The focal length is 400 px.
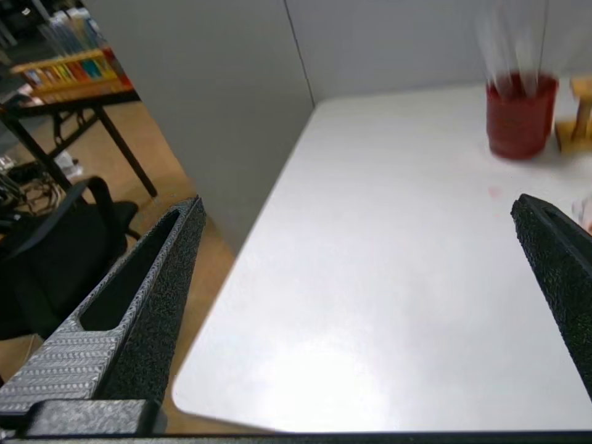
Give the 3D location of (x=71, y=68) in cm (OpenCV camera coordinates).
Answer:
(-79.1, -54.3, 146.5)

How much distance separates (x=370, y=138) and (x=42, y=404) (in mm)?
602

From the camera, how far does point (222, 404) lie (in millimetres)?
376

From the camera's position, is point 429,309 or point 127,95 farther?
point 127,95

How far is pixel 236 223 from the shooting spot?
1.206 m

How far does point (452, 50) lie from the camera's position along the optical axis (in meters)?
0.638

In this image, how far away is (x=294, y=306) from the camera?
1.419 ft

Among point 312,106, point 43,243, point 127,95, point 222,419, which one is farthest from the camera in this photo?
point 127,95

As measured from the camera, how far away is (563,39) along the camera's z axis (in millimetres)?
569

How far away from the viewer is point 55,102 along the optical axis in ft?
4.957

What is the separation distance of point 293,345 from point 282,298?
0.202 ft

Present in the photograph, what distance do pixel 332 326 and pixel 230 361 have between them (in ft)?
0.357

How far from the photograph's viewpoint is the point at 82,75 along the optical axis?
1.468 metres

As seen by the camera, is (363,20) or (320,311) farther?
(363,20)

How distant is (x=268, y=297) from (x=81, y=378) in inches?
15.35

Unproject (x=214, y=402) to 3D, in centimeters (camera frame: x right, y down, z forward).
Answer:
(-7.5, 16.9, 37.9)

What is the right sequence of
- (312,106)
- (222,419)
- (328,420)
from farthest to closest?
(312,106), (222,419), (328,420)

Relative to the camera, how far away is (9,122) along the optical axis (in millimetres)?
1689

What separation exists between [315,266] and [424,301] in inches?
5.30

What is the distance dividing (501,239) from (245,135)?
660mm

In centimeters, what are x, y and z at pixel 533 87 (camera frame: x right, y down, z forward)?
(29.6, -16.8, 46.8)

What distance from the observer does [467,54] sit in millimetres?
635

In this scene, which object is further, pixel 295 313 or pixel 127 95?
pixel 127 95
